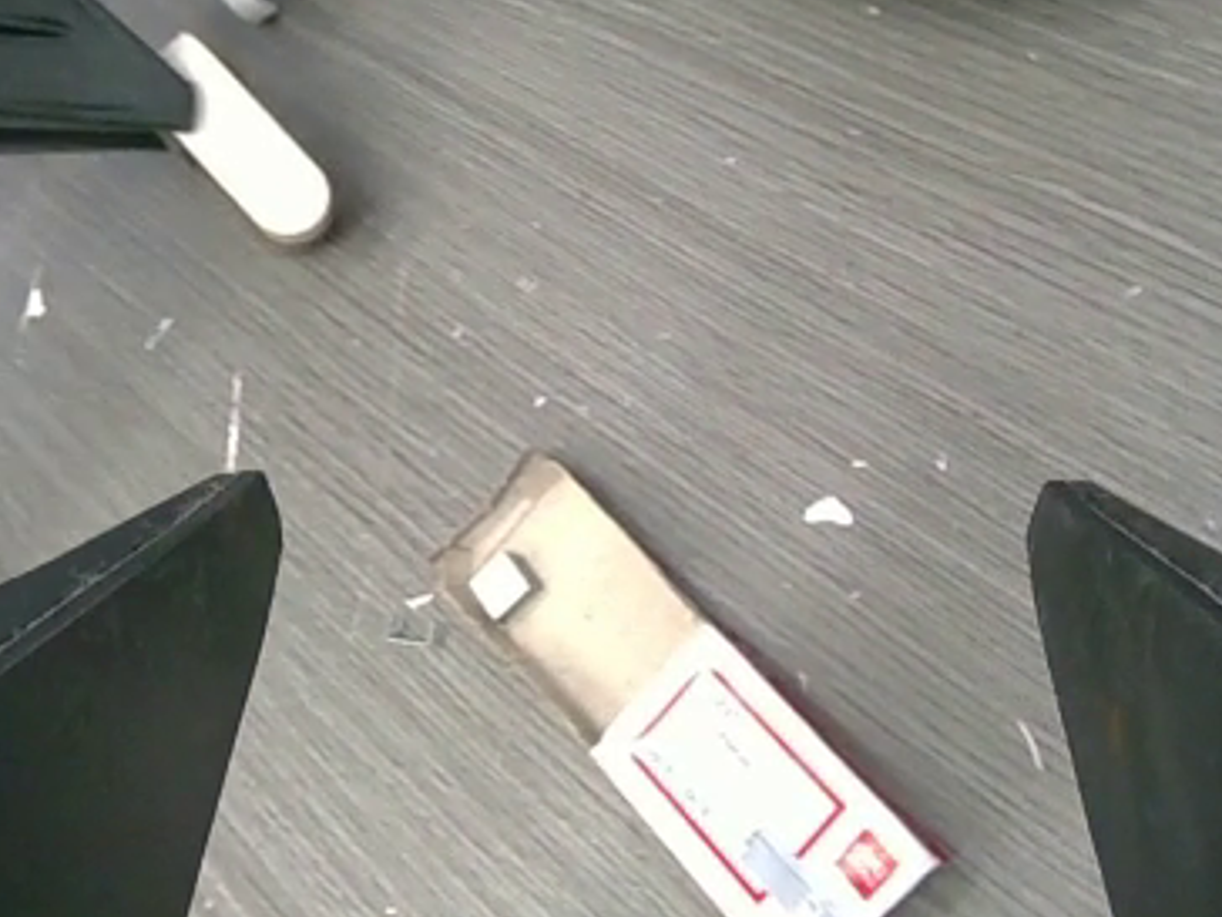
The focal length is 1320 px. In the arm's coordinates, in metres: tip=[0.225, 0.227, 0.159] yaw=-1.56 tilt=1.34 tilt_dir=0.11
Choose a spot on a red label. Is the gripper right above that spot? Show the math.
Red label: at (867, 864)
Spot straight below the gripper: (928, 721)
Offset right in the image ~ -0.011 m
Offset up in the image ~ -0.028 m
Image right, in the arm's axes = (cos(yaw), sin(yaw)) = (cos(-1.56), sin(-1.56)) = (0.011, -1.000)
Image up, in the arm's axes = (-sin(yaw), cos(yaw)) = (1.000, 0.011)
Move = offset right * image right + offset up * image up = -0.011 * (0.011, -1.000) + (-0.028) * (1.000, 0.011) = (-0.028, 0.011) m
New position = tip + move = (0.225, 0.227) + (-0.028, 0.011) = (0.197, 0.238) m
Distance to move = sqrt((-0.028)**2 + 0.011**2) = 0.030 m
Lined up (within 0.02 m)? 0.030 >= 0.02, so no
